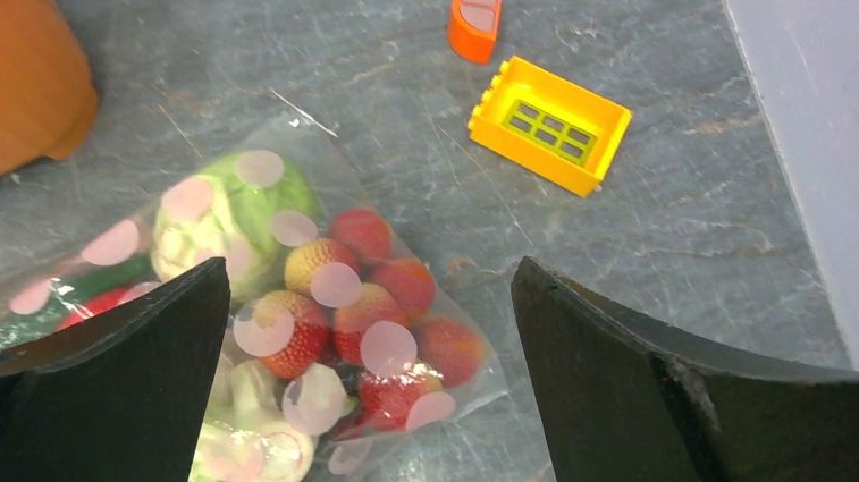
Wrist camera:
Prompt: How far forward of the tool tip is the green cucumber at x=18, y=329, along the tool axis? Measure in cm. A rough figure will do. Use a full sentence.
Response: Looking down the gripper's axis, the fingertips are behind the green cucumber at x=18, y=329 by 2 centimetres.

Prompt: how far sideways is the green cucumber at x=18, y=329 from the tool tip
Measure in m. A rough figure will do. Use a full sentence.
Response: I need to move sideways to line up with the green cucumber at x=18, y=329, and the move is 0.16 metres left.

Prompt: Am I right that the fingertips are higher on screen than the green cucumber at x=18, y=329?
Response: Yes.

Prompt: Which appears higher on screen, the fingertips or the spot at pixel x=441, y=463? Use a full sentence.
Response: The fingertips are higher in the photo.

